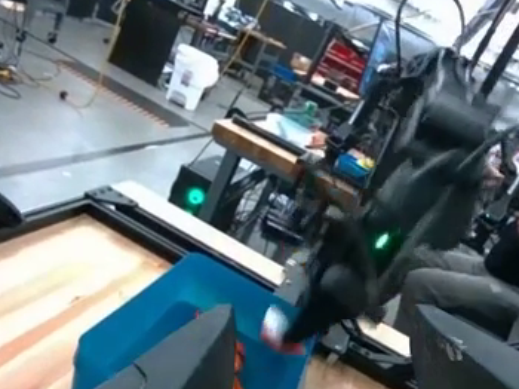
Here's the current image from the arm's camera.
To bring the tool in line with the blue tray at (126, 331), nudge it left.
